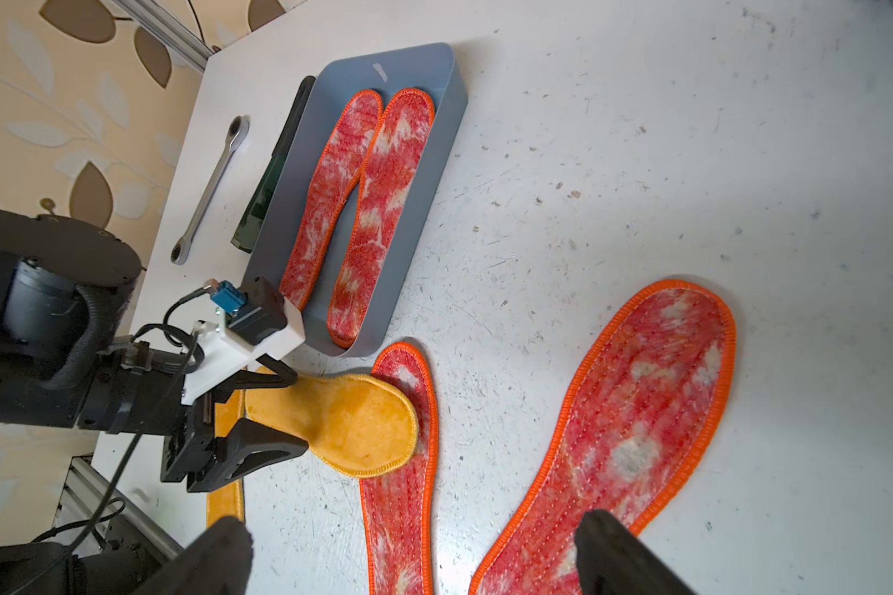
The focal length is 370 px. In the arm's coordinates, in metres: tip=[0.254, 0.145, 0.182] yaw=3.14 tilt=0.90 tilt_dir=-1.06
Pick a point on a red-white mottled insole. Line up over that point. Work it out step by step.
Red-white mottled insole: at (650, 387)
Where the gripper would land: (549, 484)
Gap right in the picture ≈ 0.061 m
Gap up in the picture ≈ 0.052 m
Picture right, in the arm's axes = (cos(yaw), sin(yaw)) = (cos(3.14), sin(3.14)) = (-1.000, 0.002)
Picture up, in the arm's axes = (-sin(yaw), cos(yaw)) = (-0.002, -1.000)
Move = gap right × picture right + gap up × picture up = 0.061 × (-1.000, 0.002) + 0.052 × (-0.002, -1.000) = (-0.061, -0.052) m
Goal = tip + move = (0.254, 0.145) + (-0.061, -0.052) = (0.193, 0.093) m
Length of the move = √((-0.061)² + (-0.052)²) = 0.080 m
Lined up before the move (within 0.02 m)? 0.080 ≥ 0.02, so no
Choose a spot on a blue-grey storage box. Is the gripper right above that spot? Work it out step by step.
Blue-grey storage box: at (420, 67)
Where the gripper would land: (549, 484)
Gap right in the picture ≈ -0.077 m
Gap up in the picture ≈ 0.339 m
Picture right, in the arm's axes = (cos(yaw), sin(yaw)) = (cos(3.14), sin(3.14)) = (-1.000, 0.002)
Picture up, in the arm's axes = (-sin(yaw), cos(yaw)) = (-0.002, -1.000)
Move = gap right × picture right + gap up × picture up = -0.077 × (-1.000, 0.002) + 0.339 × (-0.002, -1.000) = (0.076, -0.339) m
Goal = tip + move = (0.254, 0.145) + (0.076, -0.339) = (0.330, -0.194) m
Length of the move = √(0.076² + (-0.339)²) = 0.347 m
Lined up (within 0.02 m)? 0.347 ≥ 0.02, so no
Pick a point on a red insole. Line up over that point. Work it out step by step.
Red insole: at (394, 495)
Where the gripper would land: (549, 484)
Gap right in the picture ≈ -0.117 m
Gap up in the picture ≈ -0.013 m
Picture right, in the arm's axes = (cos(yaw), sin(yaw)) = (cos(3.14), sin(3.14)) = (-1.000, 0.002)
Picture up, in the arm's axes = (-sin(yaw), cos(yaw)) = (-0.002, -1.000)
Move = gap right × picture right + gap up × picture up = -0.117 × (-1.000, 0.002) + (-0.013) × (-0.002, -1.000) = (0.117, 0.013) m
Goal = tip + move = (0.254, 0.145) + (0.117, 0.013) = (0.371, 0.158) m
Length of the move = √(0.117² + 0.013²) = 0.118 m
Lined up before the move (within 0.02 m)? 0.118 ≥ 0.02, so no
